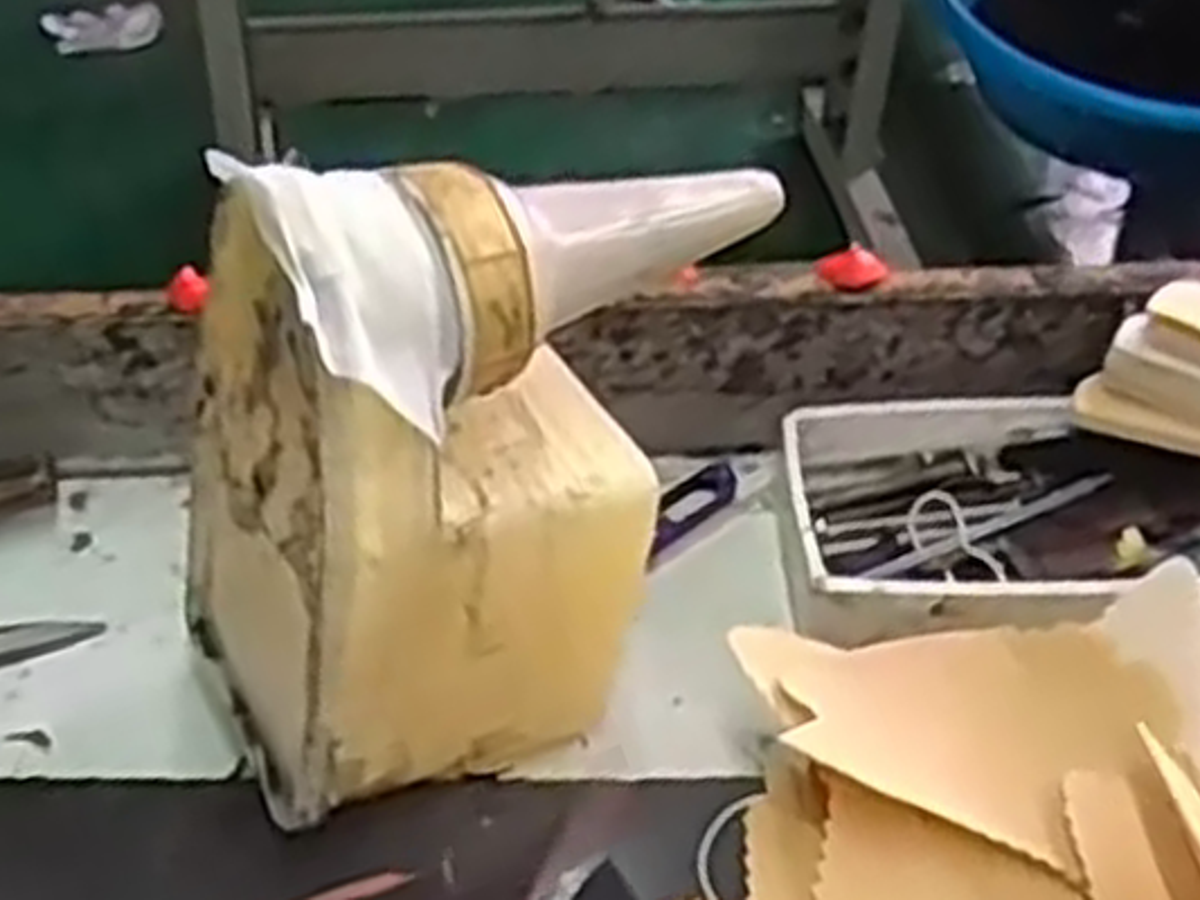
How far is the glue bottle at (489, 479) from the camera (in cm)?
54.0
